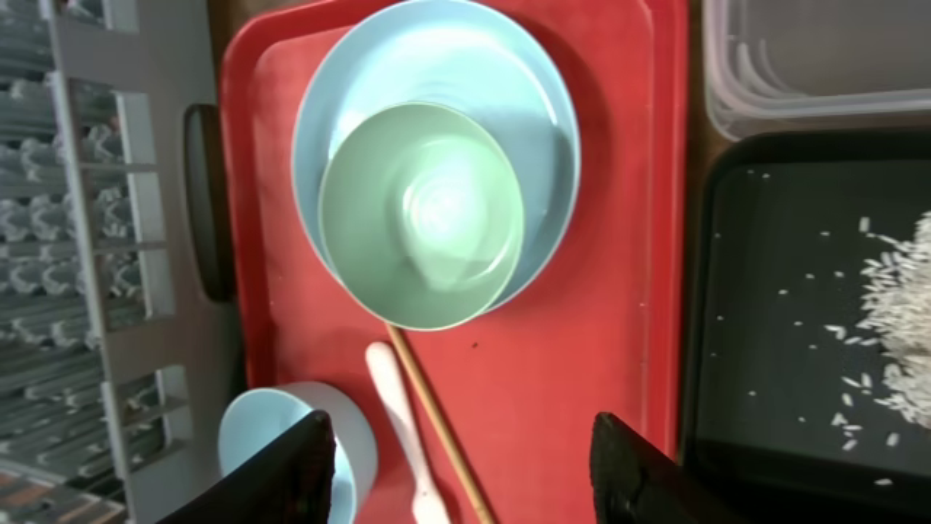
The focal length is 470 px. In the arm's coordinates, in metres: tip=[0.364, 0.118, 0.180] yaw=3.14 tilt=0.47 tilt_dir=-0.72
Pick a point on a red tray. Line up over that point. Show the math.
Red tray: at (568, 355)
Where the gripper would land: (579, 284)
Offset right in the picture ≈ -0.005 m
Offset up in the picture ≈ -0.043 m
Picture right, in the arm's axes = (cos(yaw), sin(yaw)) = (cos(3.14), sin(3.14)) = (-1.000, 0.002)
Picture up, in the arm's axes = (-sin(yaw), cos(yaw)) = (-0.002, -1.000)
Move = offset right · picture right + offset up · picture up = -0.005 · (-1.000, 0.002) + (-0.043) · (-0.002, -1.000) = (0.005, 0.043) m
Target = tip + move = (0.364, 0.118) + (0.005, 0.043) = (0.369, 0.161) m
Distance to move = √(0.005² + 0.043²) = 0.043 m
Lined up already (within 0.02 m)? 0.043 ≥ 0.02, so no
